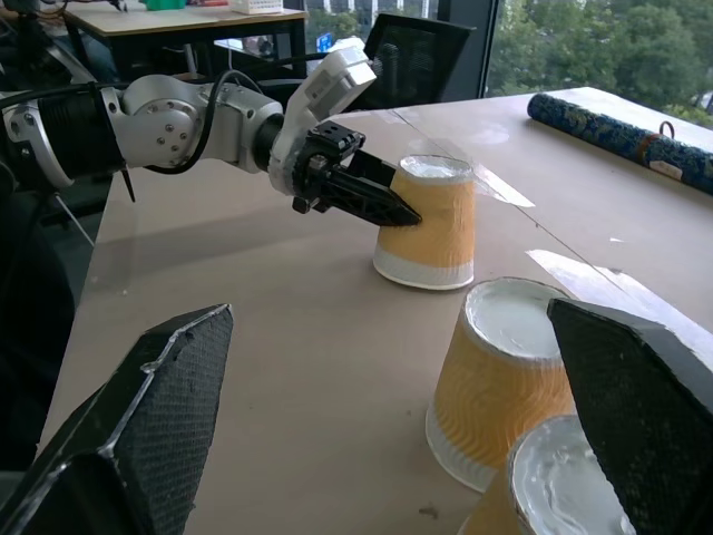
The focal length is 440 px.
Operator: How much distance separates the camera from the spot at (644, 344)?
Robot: It's 6.9 centimeters away.
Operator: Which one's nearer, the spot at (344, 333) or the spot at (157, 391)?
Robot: I'd say the spot at (157, 391).
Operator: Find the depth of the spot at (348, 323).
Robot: Roughly 30.9 centimeters.
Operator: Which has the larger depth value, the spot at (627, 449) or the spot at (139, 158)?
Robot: The spot at (139, 158) is further away.
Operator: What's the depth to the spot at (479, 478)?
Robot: Roughly 20.9 centimeters from the viewpoint.
